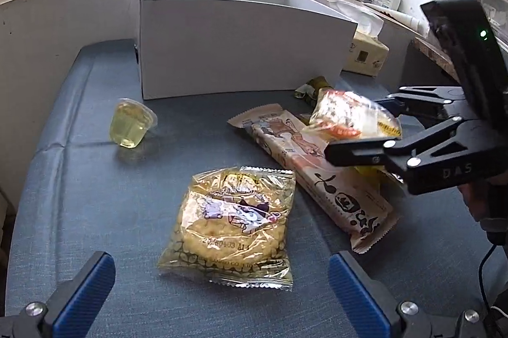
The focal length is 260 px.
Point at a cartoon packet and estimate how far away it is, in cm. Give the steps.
Position in the image: (228, 235)
Opposite edges: (176, 223), (285, 228)
Apparent size = √((285 − 176)² + (228 − 223)²) = 109 px
Actual size ≈ 7.4 cm
Distance from the camera = focal length × actual size / apparent size = 260 × 7.4 / 109 = 17.7 cm
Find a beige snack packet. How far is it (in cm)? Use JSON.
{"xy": [355, 207], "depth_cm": 18.5}
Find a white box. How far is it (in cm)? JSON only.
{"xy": [207, 36], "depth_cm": 24.7}
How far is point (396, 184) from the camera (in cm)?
24.9
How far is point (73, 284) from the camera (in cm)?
7.7
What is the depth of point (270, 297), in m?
0.159
